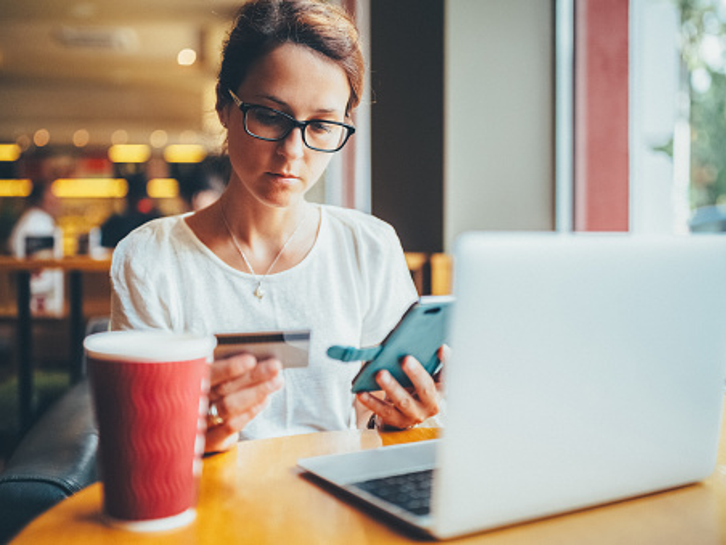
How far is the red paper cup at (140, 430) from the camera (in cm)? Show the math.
Opposite edges: (148, 332), (148, 531)
Actual size ≈ 17.5 cm
Size in the image = 531 − 332 = 199 px
Focal length ≈ 720 px
Depth = focal length × actual size ÷ size in the image = 720 × 17.5 ÷ 199 = 63.3 cm
